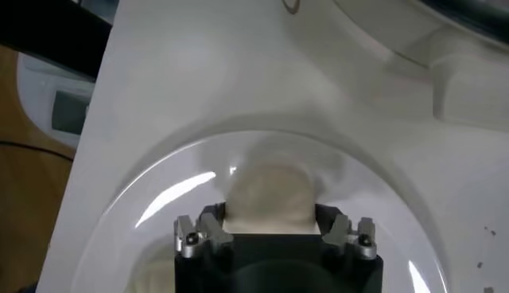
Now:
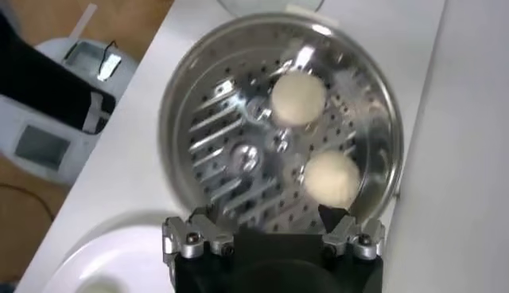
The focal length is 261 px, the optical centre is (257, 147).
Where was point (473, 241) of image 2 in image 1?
out of view
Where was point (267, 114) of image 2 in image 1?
out of view
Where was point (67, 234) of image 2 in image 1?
[97, 180]
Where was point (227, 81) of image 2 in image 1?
out of view
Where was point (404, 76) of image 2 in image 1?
out of view
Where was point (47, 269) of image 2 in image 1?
[79, 240]
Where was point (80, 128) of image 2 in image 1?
hidden
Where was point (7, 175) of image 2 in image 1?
[56, 158]
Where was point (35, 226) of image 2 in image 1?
hidden
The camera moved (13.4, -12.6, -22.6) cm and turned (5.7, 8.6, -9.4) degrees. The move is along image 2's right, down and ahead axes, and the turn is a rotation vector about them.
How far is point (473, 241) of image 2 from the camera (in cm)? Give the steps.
Same point in image 1: out of view, so can't triangulate
Depth by eye ≈ 52.7 cm
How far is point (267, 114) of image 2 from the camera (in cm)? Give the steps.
Same point in image 1: out of view, so can't triangulate
Depth by eye ≈ 38.2 cm
